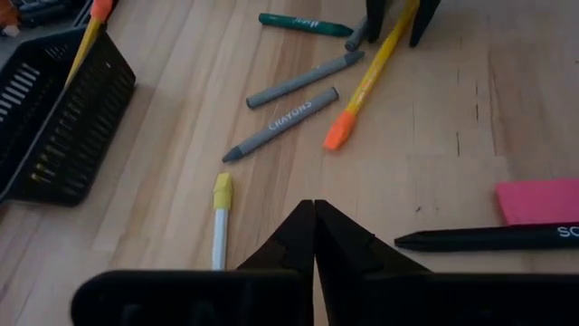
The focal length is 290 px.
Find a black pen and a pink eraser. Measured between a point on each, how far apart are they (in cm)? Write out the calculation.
Black pen: pixel (539, 236), depth ~ 12.1 cm
Pink eraser: pixel (536, 202), depth ~ 12.8 cm
Offset across the image ~ 1.4 cm
Depth offset = 12.8 - 12.1 = 0.7 cm
Total distance = sqrt(offset across the image**2 + depth offset**2) = sqrt(1.4**2 + 0.7**2) = 1.6 cm
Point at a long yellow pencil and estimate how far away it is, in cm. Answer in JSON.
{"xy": [338, 134], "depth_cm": 17.3}
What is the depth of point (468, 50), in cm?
17.9
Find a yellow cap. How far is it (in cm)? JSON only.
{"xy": [223, 185], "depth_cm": 18.1}
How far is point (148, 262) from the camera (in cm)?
18.4
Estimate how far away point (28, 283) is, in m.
0.207
